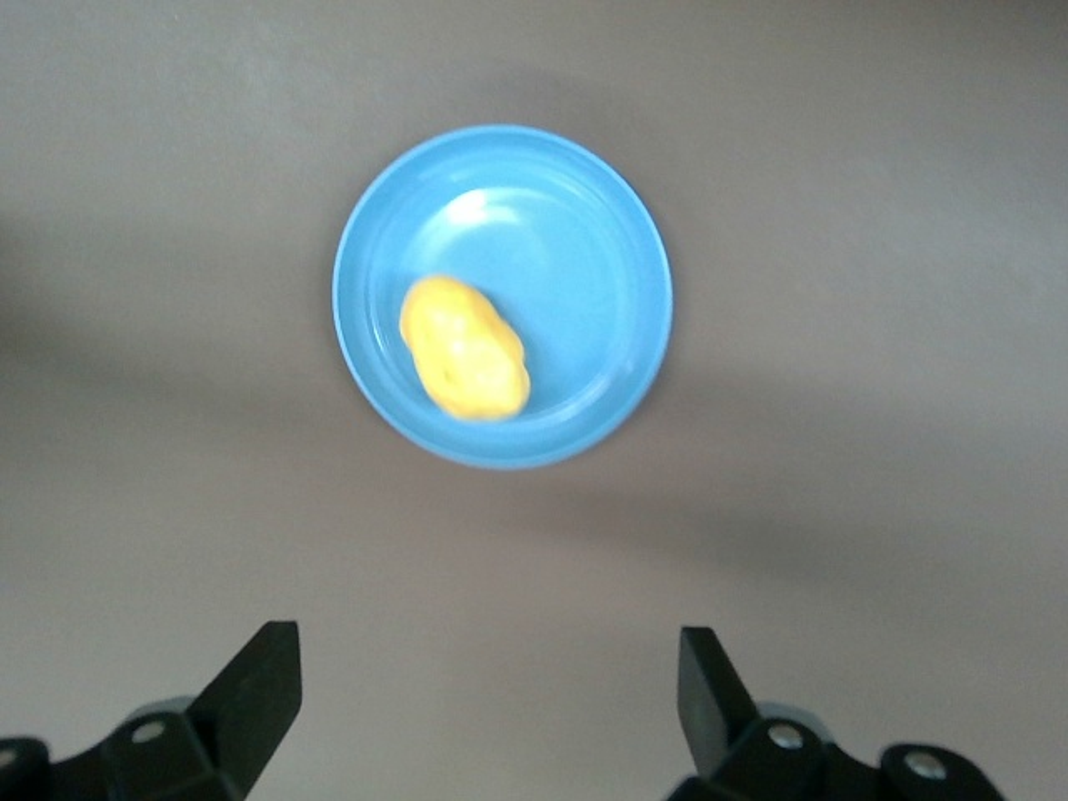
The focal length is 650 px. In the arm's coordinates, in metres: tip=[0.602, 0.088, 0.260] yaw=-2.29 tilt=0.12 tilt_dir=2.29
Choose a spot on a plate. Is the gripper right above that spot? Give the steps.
Plate: pixel (618, 284)
Where the gripper would land: (523, 403)
Offset right in the picture ≈ 0.059 m
Offset up in the picture ≈ 0.074 m
Picture right, in the arm's axes = (cos(yaw), sin(yaw)) = (cos(-2.29), sin(-2.29)) = (-0.659, -0.752)
Picture up, in the arm's axes = (-sin(yaw), cos(yaw)) = (0.752, -0.659)
Move = offset right × picture right + offset up × picture up = 0.059 × (-0.659, -0.752) + 0.074 × (0.752, -0.659) = (0.017, -0.093) m
Goal = tip + move = (0.602, 0.088) + (0.017, -0.093) = (0.619, -0.005) m
Distance to move = √(0.017² + (-0.093)²) = 0.095 m
Lined up (within 0.02 m)? 0.095 ≥ 0.02, so no
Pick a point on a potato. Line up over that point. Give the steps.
Potato: pixel (464, 349)
Where the gripper would land: (523, 403)
Offset right in the picture ≈ -0.030 m
Offset up in the picture ≈ 0.042 m
Picture right, in the arm's axes = (cos(yaw), sin(yaw)) = (cos(-2.29), sin(-2.29)) = (-0.659, -0.752)
Picture up, in the arm's axes = (-sin(yaw), cos(yaw)) = (0.752, -0.659)
Move = offset right × picture right + offset up × picture up = -0.030 × (-0.659, -0.752) + 0.042 × (0.752, -0.659) = (0.051, -0.005) m
Goal = tip + move = (0.602, 0.088) + (0.051, -0.005) = (0.653, 0.083) m
Distance to move = √(0.051² + (-0.005)²) = 0.051 m
Lined up before moving (within 0.02 m)? 0.051 ≥ 0.02, so no
